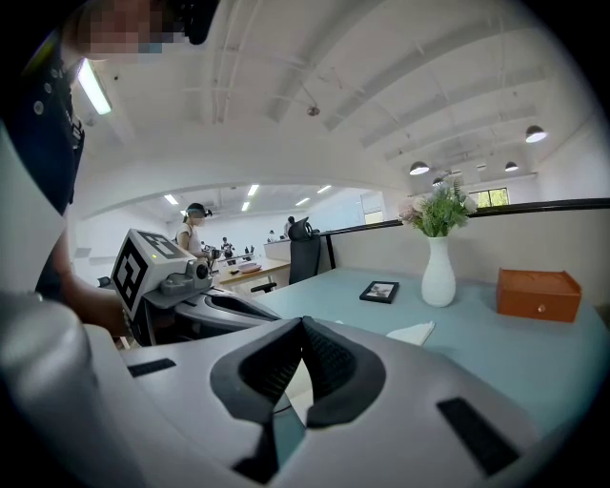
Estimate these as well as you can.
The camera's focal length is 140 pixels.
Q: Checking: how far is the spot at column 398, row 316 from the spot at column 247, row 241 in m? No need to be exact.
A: 5.3
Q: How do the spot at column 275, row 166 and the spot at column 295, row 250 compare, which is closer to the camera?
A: spot at column 295, row 250
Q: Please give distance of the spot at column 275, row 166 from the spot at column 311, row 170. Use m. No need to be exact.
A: 0.8
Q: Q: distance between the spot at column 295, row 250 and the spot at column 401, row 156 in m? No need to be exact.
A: 4.8
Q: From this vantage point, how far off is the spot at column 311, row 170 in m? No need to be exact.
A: 2.9
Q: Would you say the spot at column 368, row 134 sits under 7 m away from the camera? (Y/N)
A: Y
